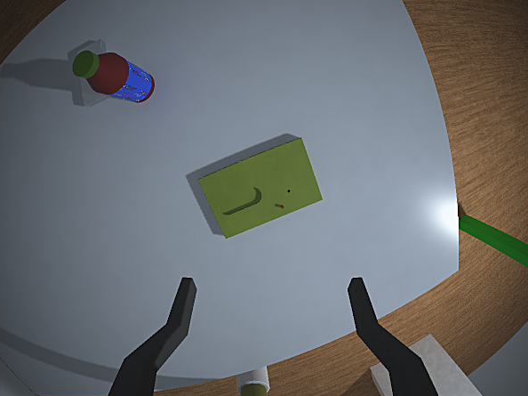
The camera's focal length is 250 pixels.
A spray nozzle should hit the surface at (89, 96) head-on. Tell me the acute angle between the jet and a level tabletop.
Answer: 90 degrees
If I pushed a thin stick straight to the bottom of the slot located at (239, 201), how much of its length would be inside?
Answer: 0.5 cm
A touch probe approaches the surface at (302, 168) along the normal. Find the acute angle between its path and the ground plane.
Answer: 90 degrees
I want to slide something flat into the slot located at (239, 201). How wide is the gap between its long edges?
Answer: 2.9 cm
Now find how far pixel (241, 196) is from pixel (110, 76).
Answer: 27.1 cm
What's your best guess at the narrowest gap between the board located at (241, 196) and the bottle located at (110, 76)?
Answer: 16.5 cm
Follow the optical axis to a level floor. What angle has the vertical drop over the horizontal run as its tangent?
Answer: 75 degrees
